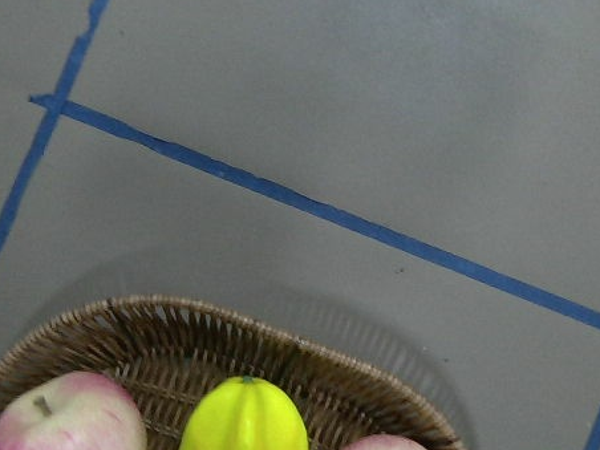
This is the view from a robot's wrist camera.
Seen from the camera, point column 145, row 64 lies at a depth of 39.3 centimetres.
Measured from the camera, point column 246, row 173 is 39.1 centimetres away.
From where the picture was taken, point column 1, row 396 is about 35.6 centimetres away.
